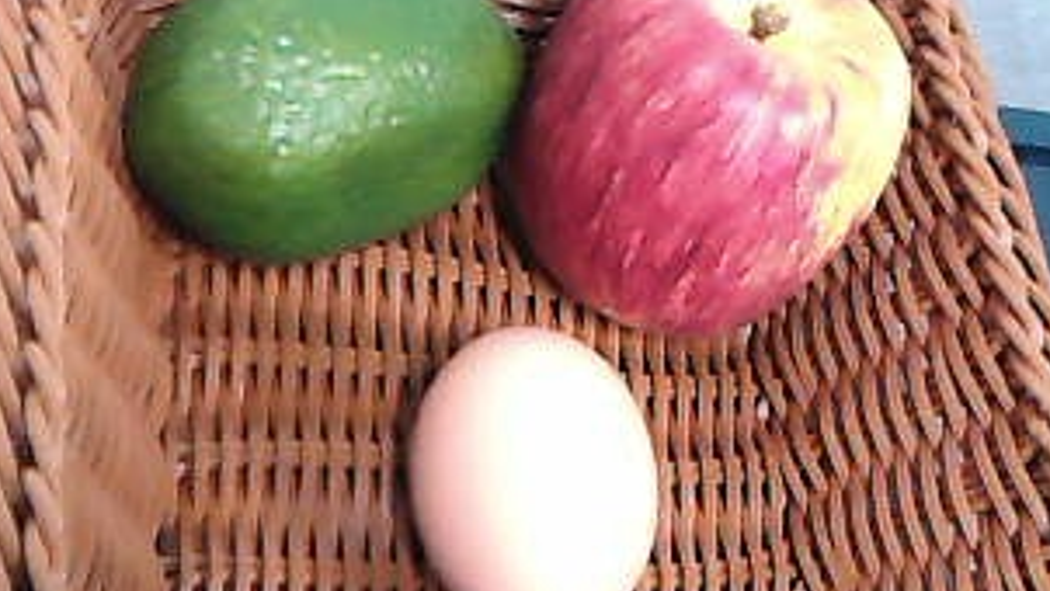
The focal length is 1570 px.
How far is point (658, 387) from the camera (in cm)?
33.1
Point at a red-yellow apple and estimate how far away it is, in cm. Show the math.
Position in the image: (711, 123)
Edges: (544, 56), (861, 215)
Size in the image = sqrt((861 - 544)^2 + (215 - 56)^2) = 355 px
Physical size ≈ 6.6 cm
Distance = focal length * physical size / size in the image = 1570 * 6.6 / 355 = 29.2 cm
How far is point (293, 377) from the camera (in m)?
0.31
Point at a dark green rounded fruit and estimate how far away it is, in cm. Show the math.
Position in the image: (325, 92)
Edges: (131, 151), (520, 46)
Size in the image = sqrt((520 - 131)^2 + (151 - 46)^2) = 403 px
Physical size ≈ 7.6 cm
Distance = focal length * physical size / size in the image = 1570 * 7.6 / 403 = 29.6 cm
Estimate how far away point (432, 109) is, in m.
0.28
